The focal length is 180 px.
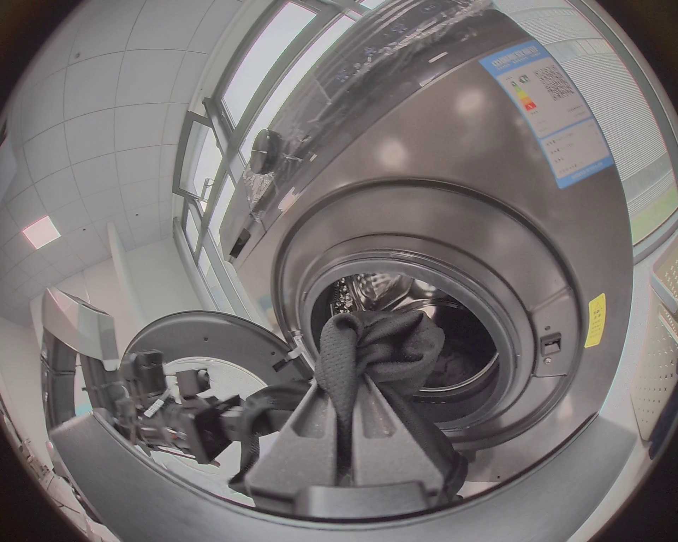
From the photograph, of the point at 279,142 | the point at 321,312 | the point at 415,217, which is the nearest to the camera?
the point at 415,217

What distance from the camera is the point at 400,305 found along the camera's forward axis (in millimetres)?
517

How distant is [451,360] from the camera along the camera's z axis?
1.163 ft

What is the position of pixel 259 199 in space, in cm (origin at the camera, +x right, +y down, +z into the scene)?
(-11.2, -9.9, 23.4)

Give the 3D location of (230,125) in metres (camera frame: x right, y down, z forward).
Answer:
(-1.061, -1.409, 1.314)

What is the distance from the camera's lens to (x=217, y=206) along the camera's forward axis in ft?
6.564

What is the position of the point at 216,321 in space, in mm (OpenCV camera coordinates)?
(-224, 92, 287)

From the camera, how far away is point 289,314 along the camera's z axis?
336 millimetres

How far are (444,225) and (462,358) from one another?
1.195 ft

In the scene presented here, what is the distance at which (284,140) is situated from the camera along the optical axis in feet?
0.587

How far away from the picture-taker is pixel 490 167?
9.6 centimetres

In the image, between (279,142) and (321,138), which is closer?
(321,138)

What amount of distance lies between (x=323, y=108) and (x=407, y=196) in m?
0.115

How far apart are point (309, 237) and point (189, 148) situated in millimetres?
2765

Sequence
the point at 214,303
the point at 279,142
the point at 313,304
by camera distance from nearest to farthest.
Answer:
the point at 279,142, the point at 313,304, the point at 214,303

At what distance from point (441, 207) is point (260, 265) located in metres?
0.293

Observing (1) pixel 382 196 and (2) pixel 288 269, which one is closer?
(1) pixel 382 196

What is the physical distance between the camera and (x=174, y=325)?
251 millimetres

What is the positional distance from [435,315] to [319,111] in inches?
20.01

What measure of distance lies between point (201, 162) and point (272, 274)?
272.9cm

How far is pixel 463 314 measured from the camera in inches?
16.38

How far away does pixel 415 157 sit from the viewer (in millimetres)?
123

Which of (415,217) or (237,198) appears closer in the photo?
(415,217)
